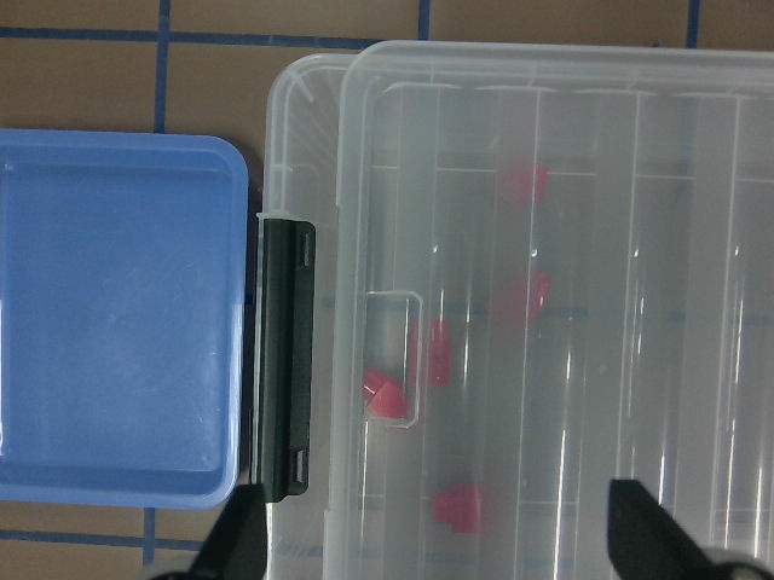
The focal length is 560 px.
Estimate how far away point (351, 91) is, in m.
0.343
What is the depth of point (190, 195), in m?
0.515
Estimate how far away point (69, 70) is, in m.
0.514
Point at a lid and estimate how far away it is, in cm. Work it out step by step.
Position in the image: (122, 250)
Endpoints: (114, 504), (124, 134)
Size in the image = sqrt((124 - 114)^2 + (504 - 134)^2) = 370 px
Actual size ≈ 33.2 cm
Distance from the camera = focal length * actual size / size in the image = 560 * 33.2 / 370 = 50.2 cm
